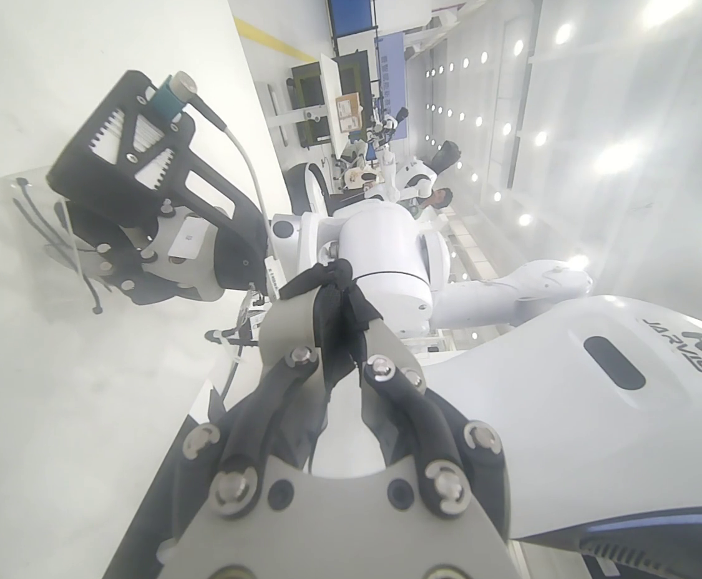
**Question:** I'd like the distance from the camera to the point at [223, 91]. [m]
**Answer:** ~0.486 metres

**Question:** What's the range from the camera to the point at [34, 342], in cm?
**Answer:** ~19.6 centimetres

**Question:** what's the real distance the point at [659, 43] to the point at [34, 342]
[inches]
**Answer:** ~208.5 inches

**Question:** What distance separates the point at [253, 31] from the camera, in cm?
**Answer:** ~207.4 centimetres

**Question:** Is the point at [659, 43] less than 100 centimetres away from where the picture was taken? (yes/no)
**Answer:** no

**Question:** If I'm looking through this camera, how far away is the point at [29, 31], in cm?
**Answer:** ~21.7 centimetres

